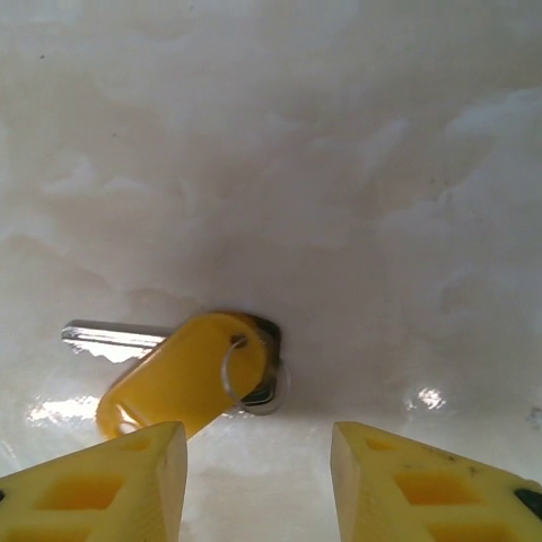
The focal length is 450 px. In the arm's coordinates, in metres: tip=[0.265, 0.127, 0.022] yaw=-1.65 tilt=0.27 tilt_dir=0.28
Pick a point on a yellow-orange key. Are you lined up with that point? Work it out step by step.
Yellow-orange key: at (177, 386)
Going straight down, the gripper lands at: (264, 410)
Offset right in the image ≈ -0.020 m
Offset up in the image ≈ 0.007 m
Image right, in the arm's axes = (cos(yaw), sin(yaw)) = (cos(-1.65), sin(-1.65)) = (-0.079, -0.997)
Image up, in the arm's axes = (-sin(yaw), cos(yaw)) = (0.997, -0.079)
Move = offset right × image right + offset up × image up = -0.020 × (-0.079, -0.997) + 0.007 × (0.997, -0.079) = (0.009, 0.019) m
New position = tip + move = (0.265, 0.127) + (0.009, 0.019) = (0.274, 0.146) m
Length of the move = √(0.009² + 0.019²) = 0.021 m
Lined up (within 0.02 m)? 0.021 ≥ 0.02, so no
